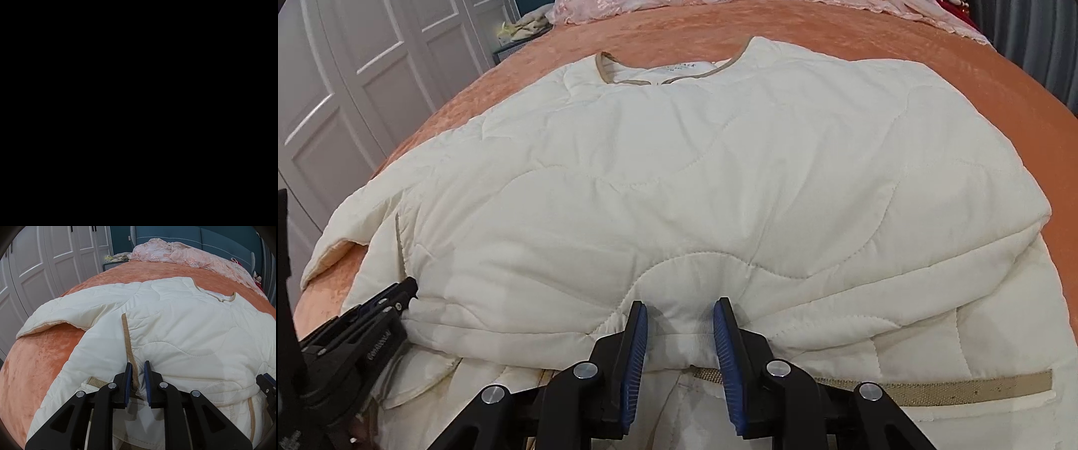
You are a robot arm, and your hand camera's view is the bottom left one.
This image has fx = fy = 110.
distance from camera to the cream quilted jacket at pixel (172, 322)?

Roughly 12.1 centimeters from the viewpoint.

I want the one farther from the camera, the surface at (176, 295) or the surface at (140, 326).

Looks like the surface at (176, 295).

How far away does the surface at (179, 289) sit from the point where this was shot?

The camera is 21.8 centimeters from the surface at (179, 289).

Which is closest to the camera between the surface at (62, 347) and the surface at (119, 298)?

The surface at (62, 347), it seems.

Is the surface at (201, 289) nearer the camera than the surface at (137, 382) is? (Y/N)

N.

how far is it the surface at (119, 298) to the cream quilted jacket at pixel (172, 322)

Straight line: 10.7 centimeters.

